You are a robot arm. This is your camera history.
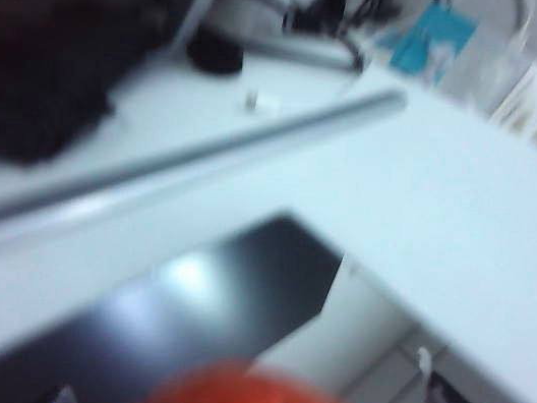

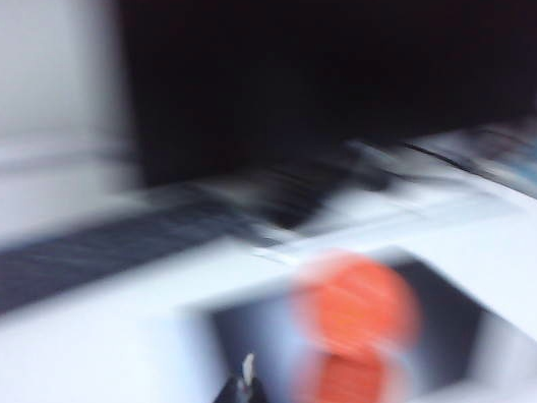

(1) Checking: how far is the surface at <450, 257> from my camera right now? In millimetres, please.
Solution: Looks like 493mm.
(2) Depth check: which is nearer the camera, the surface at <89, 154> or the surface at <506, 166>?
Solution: That would be the surface at <89, 154>.
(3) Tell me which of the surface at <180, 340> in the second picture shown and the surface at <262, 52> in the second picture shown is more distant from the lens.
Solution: The surface at <262, 52> in the second picture shown is deeper.
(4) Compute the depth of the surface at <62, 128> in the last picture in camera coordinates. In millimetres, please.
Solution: Close to 611mm.
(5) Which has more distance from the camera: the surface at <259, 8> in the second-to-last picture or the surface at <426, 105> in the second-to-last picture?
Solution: I think the surface at <259, 8> in the second-to-last picture.
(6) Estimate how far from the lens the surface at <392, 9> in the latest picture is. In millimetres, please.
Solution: The depth is 473mm.
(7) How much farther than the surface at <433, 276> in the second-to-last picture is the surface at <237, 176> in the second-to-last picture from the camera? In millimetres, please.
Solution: The surface at <237, 176> in the second-to-last picture is 37mm farther back.
